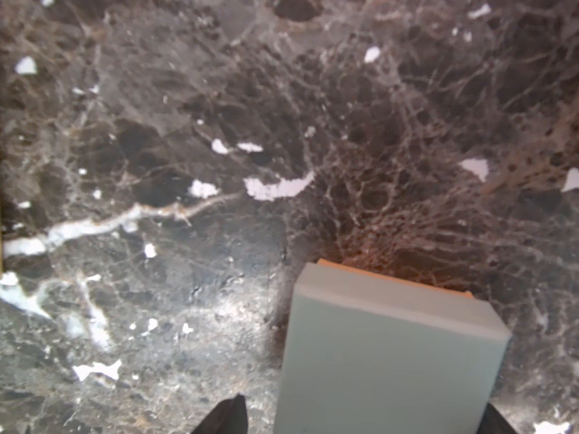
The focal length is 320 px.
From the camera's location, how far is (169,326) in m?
0.12

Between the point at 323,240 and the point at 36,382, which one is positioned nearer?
the point at 323,240

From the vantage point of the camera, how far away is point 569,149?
77 millimetres

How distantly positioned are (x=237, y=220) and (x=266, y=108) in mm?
33

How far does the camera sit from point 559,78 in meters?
0.07

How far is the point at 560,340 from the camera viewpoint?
87mm

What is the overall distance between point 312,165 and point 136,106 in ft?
0.18

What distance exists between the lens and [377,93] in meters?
0.09

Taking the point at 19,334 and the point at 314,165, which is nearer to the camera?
the point at 314,165

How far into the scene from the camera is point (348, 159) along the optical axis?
0.09m

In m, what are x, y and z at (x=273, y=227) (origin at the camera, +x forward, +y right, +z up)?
(0.104, -0.004, -0.003)

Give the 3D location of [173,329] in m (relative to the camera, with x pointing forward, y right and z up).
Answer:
(0.120, -0.038, -0.036)

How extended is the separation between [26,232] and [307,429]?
110 millimetres

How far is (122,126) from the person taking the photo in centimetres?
10.9

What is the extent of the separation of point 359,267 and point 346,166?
2.9 centimetres

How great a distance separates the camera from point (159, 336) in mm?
122

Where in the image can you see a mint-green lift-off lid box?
(390,369)

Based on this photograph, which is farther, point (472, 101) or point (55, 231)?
point (55, 231)
